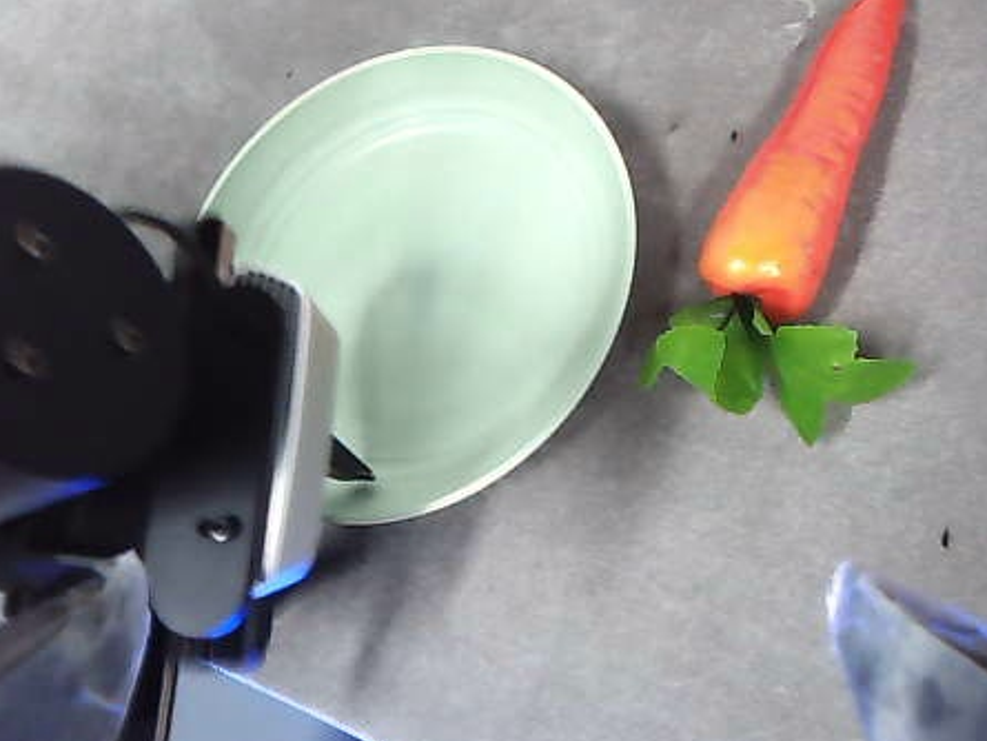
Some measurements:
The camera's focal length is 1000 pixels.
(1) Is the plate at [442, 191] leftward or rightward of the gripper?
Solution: left
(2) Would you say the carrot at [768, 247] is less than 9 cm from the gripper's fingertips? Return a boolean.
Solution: false
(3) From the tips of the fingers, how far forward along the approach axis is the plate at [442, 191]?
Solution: 305 mm
